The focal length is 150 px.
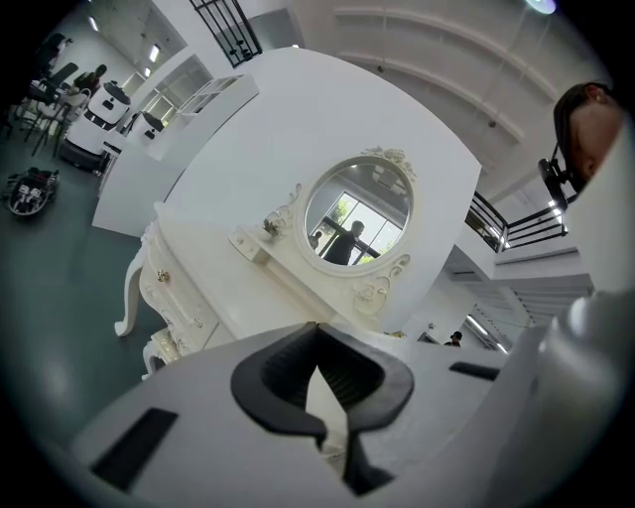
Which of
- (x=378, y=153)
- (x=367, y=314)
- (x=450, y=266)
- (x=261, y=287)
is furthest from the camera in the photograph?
(x=450, y=266)

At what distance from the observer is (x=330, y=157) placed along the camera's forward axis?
691 millimetres

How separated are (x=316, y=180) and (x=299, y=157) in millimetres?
204

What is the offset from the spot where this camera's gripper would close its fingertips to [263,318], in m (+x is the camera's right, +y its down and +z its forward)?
(-0.127, 0.098, 0.200)

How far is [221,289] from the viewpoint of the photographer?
0.961 feet

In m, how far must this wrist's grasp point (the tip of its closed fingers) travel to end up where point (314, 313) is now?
0.467

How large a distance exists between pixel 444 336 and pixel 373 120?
437.0 centimetres

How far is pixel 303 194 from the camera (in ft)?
2.226

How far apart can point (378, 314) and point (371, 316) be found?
0.102 feet

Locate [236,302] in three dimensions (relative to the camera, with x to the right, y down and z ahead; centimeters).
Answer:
(-17.4, 10.9, 29.4)

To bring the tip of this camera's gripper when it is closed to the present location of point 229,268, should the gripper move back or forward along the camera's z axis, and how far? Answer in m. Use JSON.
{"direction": "forward", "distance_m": 0.291}

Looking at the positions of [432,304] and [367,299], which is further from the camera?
[432,304]

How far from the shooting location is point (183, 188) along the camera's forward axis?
3.157 feet

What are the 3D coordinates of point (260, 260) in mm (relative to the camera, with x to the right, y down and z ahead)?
(-242, 36, 621)

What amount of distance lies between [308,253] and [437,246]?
58.1 centimetres

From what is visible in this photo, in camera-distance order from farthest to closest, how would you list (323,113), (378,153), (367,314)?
1. (323,113)
2. (378,153)
3. (367,314)

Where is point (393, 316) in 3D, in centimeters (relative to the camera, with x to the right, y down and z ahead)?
(32.3, 27.0, 56.1)

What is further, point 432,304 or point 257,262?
point 432,304

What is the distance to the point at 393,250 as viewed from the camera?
568mm

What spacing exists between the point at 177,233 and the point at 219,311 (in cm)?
26.9

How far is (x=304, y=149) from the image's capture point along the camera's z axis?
74.3 cm

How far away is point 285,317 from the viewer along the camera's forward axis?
0.383m

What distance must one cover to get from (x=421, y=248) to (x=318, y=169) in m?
0.605

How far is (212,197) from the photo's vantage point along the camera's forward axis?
2.800 feet

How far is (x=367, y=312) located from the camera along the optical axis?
1.818 ft

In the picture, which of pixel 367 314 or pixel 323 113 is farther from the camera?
pixel 323 113

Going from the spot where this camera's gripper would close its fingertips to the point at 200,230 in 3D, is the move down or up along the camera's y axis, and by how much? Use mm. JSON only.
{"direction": "up", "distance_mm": 131}
